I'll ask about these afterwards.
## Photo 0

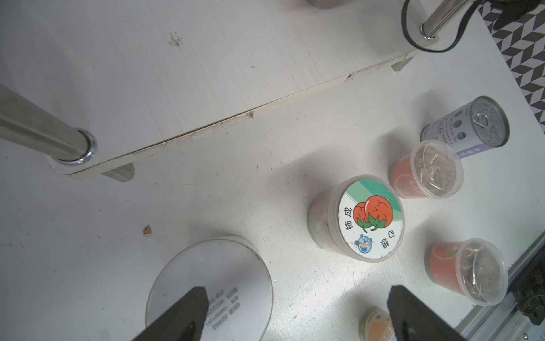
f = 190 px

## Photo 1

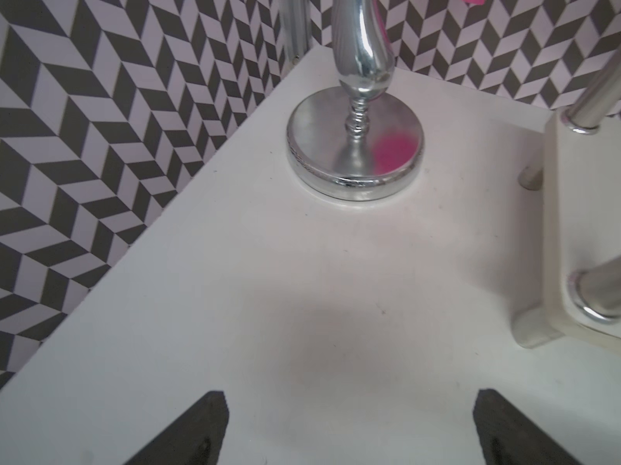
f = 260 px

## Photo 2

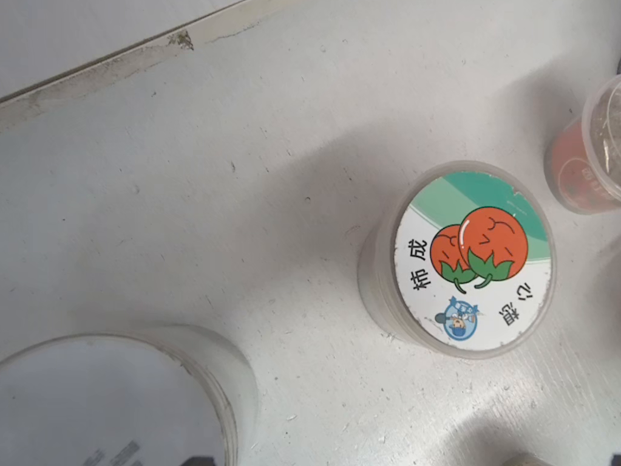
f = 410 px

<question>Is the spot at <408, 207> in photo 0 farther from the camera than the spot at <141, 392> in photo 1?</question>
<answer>yes</answer>
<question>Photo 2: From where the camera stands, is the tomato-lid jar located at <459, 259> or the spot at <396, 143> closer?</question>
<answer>tomato-lid jar located at <459, 259></answer>
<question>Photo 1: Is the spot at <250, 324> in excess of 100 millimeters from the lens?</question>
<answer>yes</answer>
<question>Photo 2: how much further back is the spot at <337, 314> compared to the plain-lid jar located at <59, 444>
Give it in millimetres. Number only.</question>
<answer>105</answer>
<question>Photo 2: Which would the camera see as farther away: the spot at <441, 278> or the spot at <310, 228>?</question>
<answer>spot at <310, 228></answer>
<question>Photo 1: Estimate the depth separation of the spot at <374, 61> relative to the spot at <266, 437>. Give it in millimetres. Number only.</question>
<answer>49</answer>
